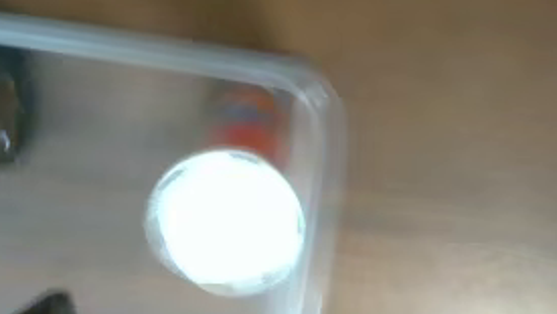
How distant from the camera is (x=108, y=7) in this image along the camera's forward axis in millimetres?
279

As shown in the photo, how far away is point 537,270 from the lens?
299mm

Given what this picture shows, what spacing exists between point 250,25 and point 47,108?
96 millimetres

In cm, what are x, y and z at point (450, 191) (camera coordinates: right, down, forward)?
(7.7, 1.5, 29.1)

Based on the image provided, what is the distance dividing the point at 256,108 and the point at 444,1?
0.093 m

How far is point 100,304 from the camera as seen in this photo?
0.317 m

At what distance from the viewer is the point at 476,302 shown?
0.305 m

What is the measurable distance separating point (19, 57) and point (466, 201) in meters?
0.206

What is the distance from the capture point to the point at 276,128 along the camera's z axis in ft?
0.946

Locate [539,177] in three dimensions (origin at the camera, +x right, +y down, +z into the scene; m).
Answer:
(0.116, 0.009, 0.287)

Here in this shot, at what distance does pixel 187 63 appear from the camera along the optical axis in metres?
0.283

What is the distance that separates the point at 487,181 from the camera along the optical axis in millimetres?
289

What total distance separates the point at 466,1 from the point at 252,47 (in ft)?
0.306

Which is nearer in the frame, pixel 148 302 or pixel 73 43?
pixel 73 43

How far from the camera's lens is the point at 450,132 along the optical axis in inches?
11.18

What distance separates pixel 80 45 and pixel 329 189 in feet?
0.410

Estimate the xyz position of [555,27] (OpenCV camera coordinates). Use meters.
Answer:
(0.118, -0.055, 0.268)

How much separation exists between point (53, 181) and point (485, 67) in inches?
7.73

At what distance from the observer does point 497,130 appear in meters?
0.282
